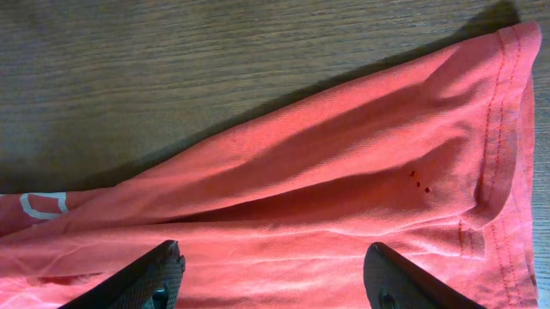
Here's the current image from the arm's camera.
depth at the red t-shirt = 17.6 cm.
